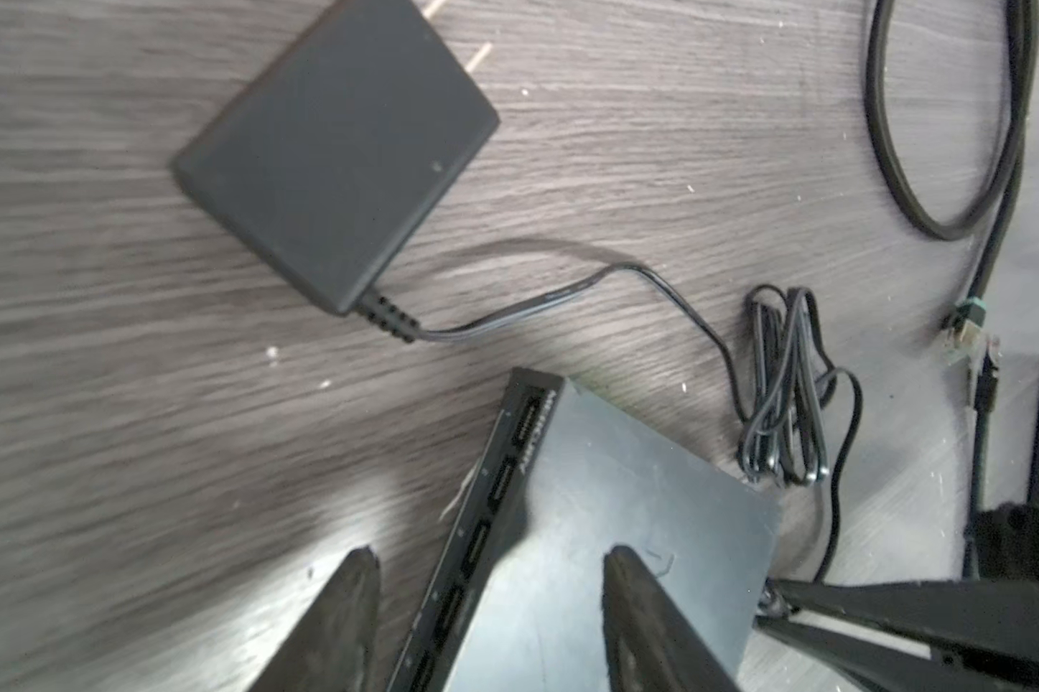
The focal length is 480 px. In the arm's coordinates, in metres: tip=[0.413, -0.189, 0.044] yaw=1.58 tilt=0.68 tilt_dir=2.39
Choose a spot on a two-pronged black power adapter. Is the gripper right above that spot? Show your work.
Two-pronged black power adapter: at (333, 153)
Going straight down, the gripper lands at: (463, 563)
Gap right in the picture ~ -0.028 m
Gap up in the picture ~ 0.074 m
Picture right, in the arm's axes = (cos(yaw), sin(yaw)) = (cos(1.58), sin(1.58)) = (-0.009, 1.000)
Picture up, in the arm's axes = (-sin(yaw), cos(yaw)) = (-1.000, -0.009)
Move = gap right * picture right + gap up * picture up = -0.028 * (-0.009, 1.000) + 0.074 * (-1.000, -0.009) = (-0.074, -0.029) m
Target = tip + move = (0.413, -0.189) + (-0.074, -0.029) = (0.339, -0.218) m
Distance to move = sqrt((-0.074)**2 + (-0.029)**2) = 0.079 m
Lined up (within 0.02 m)? 0.079 >= 0.02, so no
